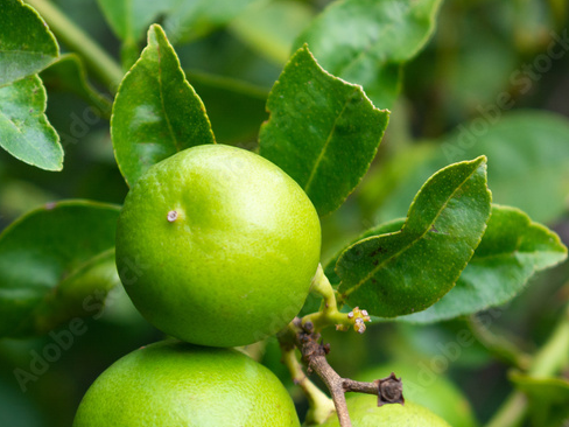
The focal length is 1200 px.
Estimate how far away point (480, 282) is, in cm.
27.5
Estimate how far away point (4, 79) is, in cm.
24.6
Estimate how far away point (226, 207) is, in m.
0.231
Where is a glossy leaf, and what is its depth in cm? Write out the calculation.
Pixel: (321, 131)
Edge pixels: (295, 53), (342, 204)
Span in the image = √((342 - 295)² + (204 - 53)²) = 158 px
True span ≈ 3.4 cm
Distance = focal length · true span / span in the image = 1200 · 3.4 / 158 = 25.8 cm
